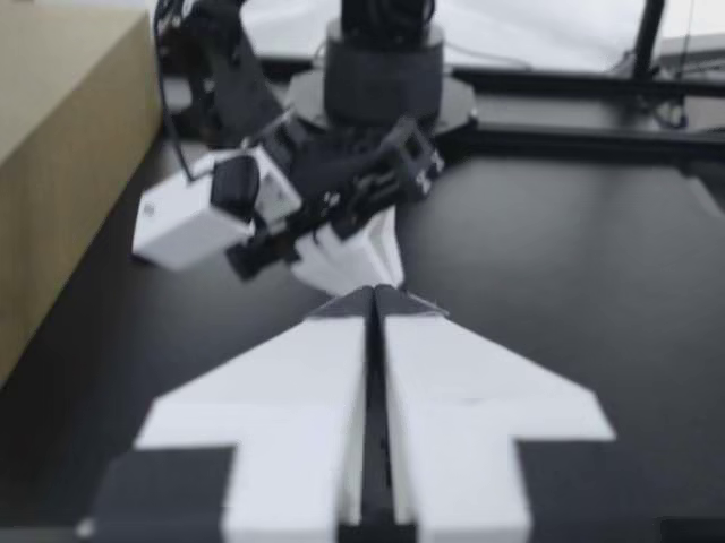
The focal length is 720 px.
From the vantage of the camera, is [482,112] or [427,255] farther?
[482,112]

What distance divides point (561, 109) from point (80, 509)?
0.649 meters

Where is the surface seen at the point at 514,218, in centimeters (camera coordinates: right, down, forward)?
(11.3, -4.3, 62.7)

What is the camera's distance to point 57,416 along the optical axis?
425 millimetres

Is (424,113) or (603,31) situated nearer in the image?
(424,113)

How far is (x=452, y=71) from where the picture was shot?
86.8 cm

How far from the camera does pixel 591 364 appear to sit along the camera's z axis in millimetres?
483

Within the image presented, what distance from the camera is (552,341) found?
500mm

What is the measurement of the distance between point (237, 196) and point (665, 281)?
1.194ft

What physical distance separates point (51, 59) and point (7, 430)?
0.290m

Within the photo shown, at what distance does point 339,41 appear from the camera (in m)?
0.697

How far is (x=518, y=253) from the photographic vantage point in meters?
0.585

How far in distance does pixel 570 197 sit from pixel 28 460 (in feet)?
1.585

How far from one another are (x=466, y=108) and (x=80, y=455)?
51.5cm

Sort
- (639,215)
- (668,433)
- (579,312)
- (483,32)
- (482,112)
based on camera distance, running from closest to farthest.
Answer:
1. (668,433)
2. (579,312)
3. (639,215)
4. (482,112)
5. (483,32)

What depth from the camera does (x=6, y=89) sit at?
0.502 m

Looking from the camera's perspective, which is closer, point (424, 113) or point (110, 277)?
point (110, 277)

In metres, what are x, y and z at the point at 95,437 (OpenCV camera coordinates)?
(-0.166, 0.098, 0.414)

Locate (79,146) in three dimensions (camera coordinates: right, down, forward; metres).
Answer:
(-0.224, -0.089, 0.530)

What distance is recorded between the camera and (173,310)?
1.664 feet

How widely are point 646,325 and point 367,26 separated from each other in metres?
0.366

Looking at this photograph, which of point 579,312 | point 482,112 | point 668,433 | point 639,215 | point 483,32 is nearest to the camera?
point 668,433

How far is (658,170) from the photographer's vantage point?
0.714 metres
